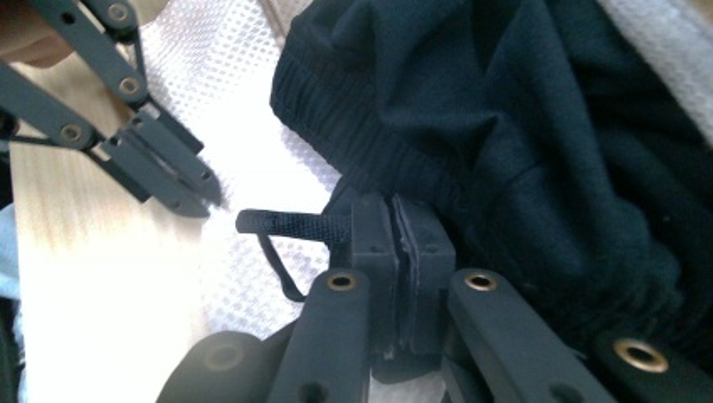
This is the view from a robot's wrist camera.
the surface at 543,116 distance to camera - 75mm
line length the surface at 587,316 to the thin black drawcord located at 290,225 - 71mm
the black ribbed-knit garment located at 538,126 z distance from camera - 77mm
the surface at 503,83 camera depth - 81mm
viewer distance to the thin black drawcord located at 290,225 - 97mm
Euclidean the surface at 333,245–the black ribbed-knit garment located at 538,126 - 55mm
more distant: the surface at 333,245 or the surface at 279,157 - The surface at 279,157
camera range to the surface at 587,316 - 74mm
